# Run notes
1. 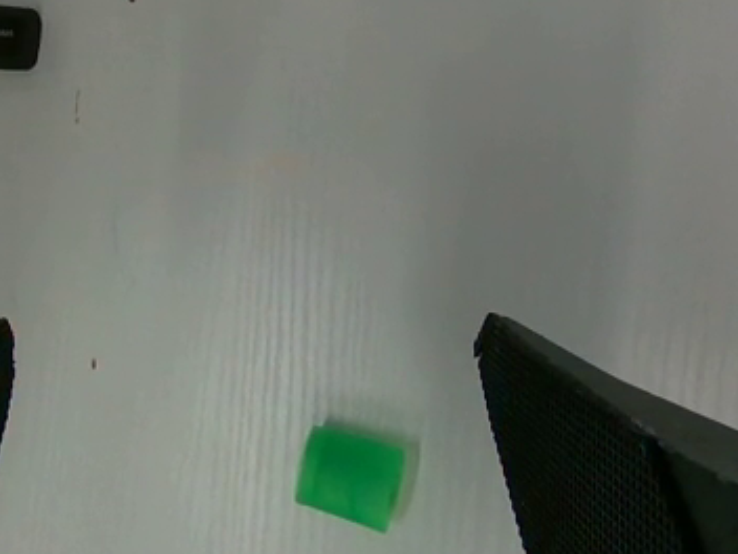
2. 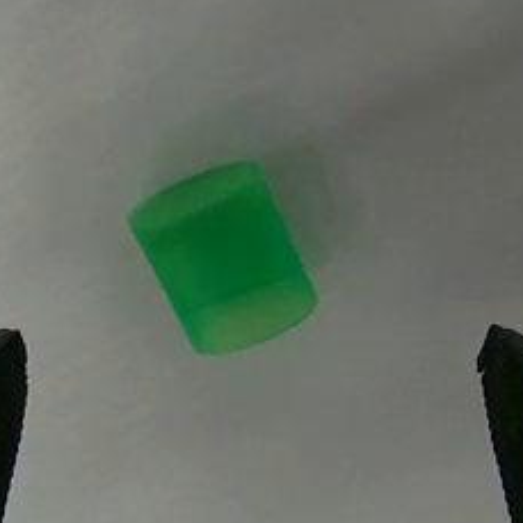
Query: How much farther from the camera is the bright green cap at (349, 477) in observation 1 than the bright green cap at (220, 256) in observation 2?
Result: 9.4 centimetres.
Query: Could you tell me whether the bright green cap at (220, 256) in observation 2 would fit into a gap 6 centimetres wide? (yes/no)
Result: Yes.
